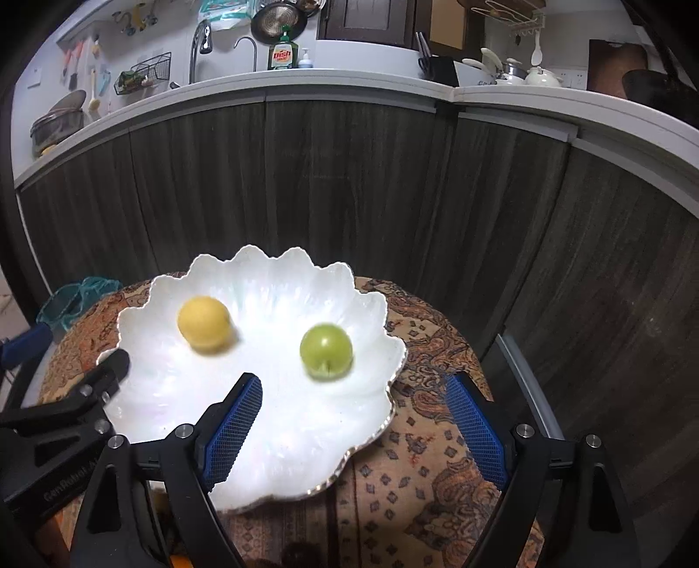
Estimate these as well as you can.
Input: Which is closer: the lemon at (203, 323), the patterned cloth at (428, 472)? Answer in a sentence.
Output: The patterned cloth is in front.
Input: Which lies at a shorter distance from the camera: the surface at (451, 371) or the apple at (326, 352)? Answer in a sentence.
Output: That's the apple at (326, 352).
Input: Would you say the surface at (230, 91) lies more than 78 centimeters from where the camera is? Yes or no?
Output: no
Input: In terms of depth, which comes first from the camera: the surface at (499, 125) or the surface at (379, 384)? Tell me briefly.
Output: Looks like the surface at (379, 384).
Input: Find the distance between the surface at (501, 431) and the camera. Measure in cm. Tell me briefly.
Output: About 6.8 centimeters from the camera.
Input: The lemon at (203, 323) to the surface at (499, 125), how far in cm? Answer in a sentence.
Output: The distance is about 54.0 centimeters.
